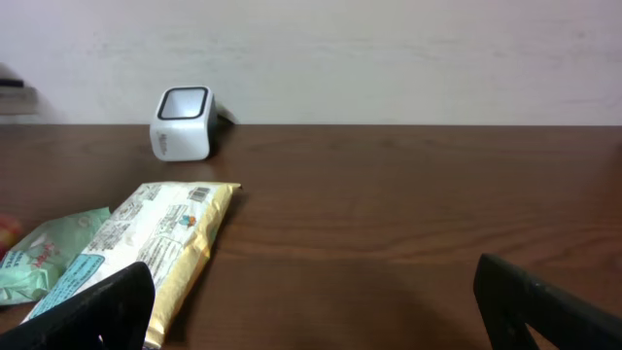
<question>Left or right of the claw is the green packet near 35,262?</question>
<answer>left</answer>
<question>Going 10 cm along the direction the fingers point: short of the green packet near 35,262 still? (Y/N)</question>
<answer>Y</answer>
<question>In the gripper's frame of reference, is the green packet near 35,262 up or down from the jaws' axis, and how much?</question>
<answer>11.3 cm down</answer>
